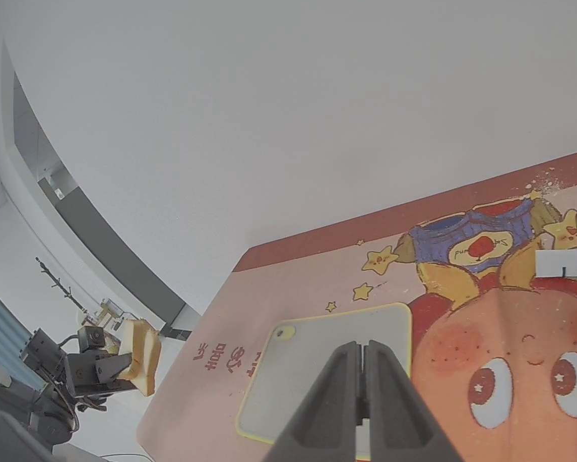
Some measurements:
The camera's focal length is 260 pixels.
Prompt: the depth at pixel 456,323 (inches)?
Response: The camera is 10.1 in from pixel 456,323.

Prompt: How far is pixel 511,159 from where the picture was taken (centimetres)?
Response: It's about 34.5 cm away.

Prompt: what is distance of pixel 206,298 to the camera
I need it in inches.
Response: About 51.8 in.

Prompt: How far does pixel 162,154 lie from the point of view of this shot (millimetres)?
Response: I'd estimate 769 mm.

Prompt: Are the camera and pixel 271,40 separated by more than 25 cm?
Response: Yes.

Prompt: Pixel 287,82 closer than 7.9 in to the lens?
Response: No.

